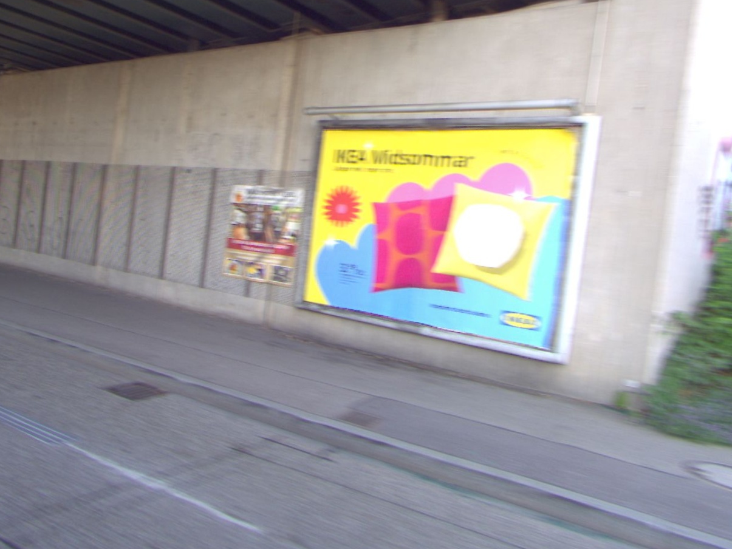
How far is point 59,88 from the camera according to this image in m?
12.7

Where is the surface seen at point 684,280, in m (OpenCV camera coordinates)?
(3.66, 0.06, 7.35)

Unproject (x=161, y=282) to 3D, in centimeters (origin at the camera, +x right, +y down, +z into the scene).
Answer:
(-375, 15, 1071)

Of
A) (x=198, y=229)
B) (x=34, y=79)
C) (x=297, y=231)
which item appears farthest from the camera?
(x=34, y=79)

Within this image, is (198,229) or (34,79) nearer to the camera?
(198,229)

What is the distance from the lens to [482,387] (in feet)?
23.7

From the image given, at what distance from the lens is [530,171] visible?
7.34m

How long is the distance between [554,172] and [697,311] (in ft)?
8.84

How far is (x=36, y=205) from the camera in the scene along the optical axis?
12986 mm

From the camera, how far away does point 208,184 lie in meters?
10.2

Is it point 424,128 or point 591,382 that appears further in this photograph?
point 424,128

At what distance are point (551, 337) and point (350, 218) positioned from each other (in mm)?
3123

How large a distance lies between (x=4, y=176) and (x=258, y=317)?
865cm

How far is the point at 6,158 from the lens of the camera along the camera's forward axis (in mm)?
13693

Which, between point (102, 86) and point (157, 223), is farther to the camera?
point (102, 86)

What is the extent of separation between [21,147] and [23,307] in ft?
21.7

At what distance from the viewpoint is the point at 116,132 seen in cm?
1164

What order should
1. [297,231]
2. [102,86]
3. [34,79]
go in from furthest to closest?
[34,79]
[102,86]
[297,231]

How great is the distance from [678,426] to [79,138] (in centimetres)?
1171

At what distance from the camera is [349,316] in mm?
8513

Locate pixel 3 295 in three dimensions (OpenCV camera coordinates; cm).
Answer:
(-605, 34, 950)

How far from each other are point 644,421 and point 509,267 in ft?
6.89

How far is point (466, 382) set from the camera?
733 cm
